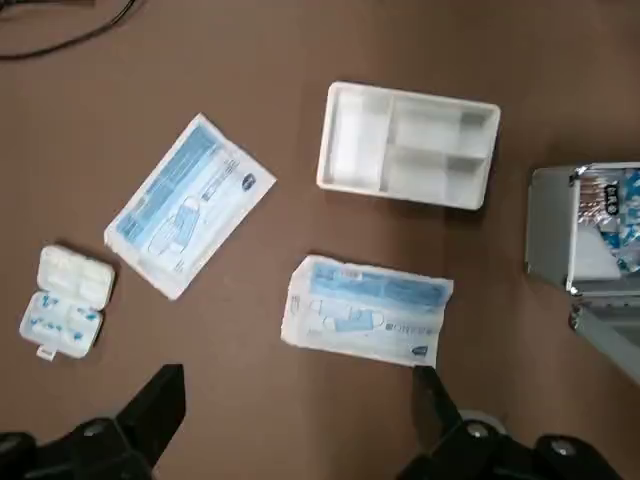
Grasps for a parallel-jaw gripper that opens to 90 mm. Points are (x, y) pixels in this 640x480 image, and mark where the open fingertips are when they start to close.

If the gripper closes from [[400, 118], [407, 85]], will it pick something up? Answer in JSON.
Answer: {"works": true}

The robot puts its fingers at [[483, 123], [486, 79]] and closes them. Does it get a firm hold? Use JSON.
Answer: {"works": false, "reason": "finger_hits_object"}

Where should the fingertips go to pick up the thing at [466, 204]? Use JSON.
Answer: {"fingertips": [[410, 113], [414, 89]]}

